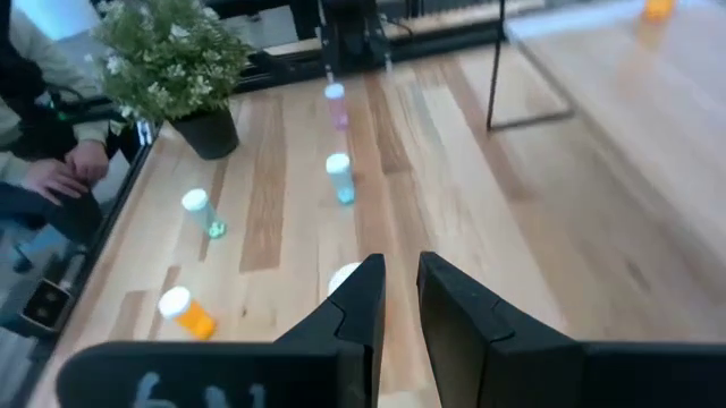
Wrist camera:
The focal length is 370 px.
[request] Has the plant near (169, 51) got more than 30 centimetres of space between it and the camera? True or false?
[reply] true
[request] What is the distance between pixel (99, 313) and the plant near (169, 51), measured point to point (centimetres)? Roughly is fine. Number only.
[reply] 30
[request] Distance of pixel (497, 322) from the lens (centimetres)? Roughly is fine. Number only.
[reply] 6
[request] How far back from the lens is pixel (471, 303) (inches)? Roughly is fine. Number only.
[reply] 3
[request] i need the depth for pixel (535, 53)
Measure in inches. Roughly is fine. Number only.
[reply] 14
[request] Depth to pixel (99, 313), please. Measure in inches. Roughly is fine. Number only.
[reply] 16
